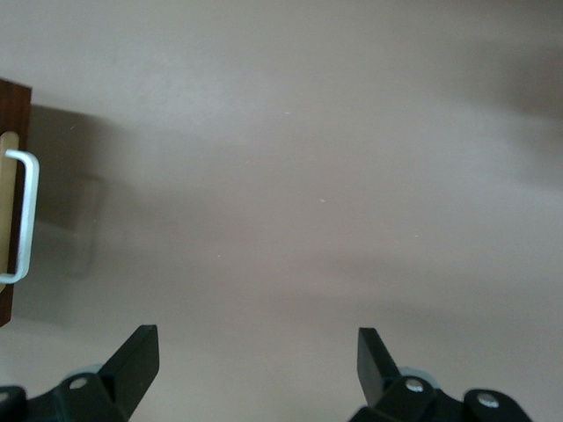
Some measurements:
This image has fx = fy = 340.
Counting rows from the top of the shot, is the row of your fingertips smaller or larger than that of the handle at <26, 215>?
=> Larger
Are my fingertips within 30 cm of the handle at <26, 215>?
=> No
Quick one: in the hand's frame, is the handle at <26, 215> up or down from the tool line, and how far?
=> 2.6 cm up
